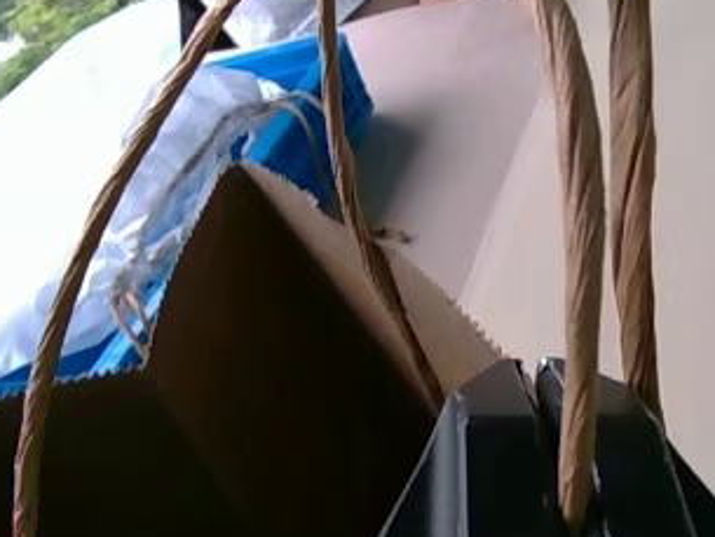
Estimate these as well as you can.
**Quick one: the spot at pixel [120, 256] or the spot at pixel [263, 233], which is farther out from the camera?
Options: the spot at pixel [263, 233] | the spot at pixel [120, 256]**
the spot at pixel [120, 256]

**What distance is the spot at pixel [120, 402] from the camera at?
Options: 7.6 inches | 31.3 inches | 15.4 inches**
7.6 inches

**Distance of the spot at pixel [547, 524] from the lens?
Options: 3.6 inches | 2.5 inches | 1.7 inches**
2.5 inches

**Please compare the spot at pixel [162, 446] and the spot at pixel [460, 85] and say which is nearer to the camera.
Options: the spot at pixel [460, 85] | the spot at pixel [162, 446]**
the spot at pixel [162, 446]

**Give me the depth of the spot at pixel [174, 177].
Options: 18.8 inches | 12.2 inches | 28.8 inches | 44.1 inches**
18.8 inches

